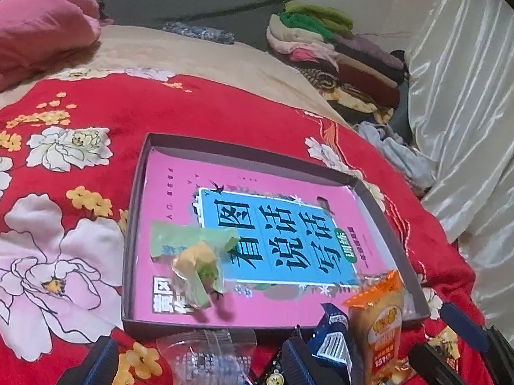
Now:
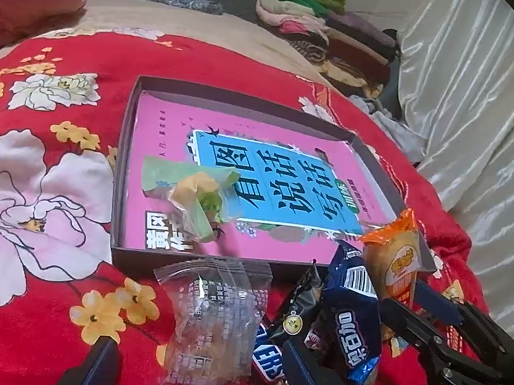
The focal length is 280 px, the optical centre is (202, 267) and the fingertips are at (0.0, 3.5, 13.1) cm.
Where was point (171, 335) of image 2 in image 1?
out of view
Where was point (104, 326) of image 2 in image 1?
[116, 381]
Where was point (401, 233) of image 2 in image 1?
[385, 294]
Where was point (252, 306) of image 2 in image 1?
[235, 370]
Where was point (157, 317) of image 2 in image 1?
[160, 374]
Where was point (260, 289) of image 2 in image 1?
[244, 356]
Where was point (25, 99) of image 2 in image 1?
[41, 157]
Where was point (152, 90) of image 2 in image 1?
[161, 146]
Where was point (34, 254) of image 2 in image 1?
[58, 318]
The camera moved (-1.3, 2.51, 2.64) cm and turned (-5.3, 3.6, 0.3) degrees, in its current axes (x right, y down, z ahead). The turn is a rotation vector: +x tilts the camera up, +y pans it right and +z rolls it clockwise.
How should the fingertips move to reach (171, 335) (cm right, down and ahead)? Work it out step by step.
Same point in image 1: out of view, so can't triangulate
Depth by eye ≈ 11.9 cm
Right of the camera = (x - centre x) * depth / focal length = (171 - 202) * 11.9 / 280 = -1.3 cm
Down from the camera = (y - centre y) * depth / focal length = (335 - 267) * 11.9 / 280 = 2.9 cm
Offset = (right, down, depth) - fingertips = (-1.3, 2.9, 11.9) - (0.0, 3.5, 13.1) = (-1.3, -0.6, -1.2) cm
Between the fingers? yes
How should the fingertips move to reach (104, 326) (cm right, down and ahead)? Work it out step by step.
Same point in image 1: (116, 381)
Lens distortion: too large to triangulate
Depth by eye ≈ 12.7 cm
Right of the camera ≈ -4.8 cm
Down from the camera ≈ 2.8 cm
Offset = (right, down, depth) - fingertips = (-4.8, 2.8, 12.7) - (0.0, 3.5, 13.1) = (-4.8, -0.7, -0.4) cm
Between the fingers? maybe
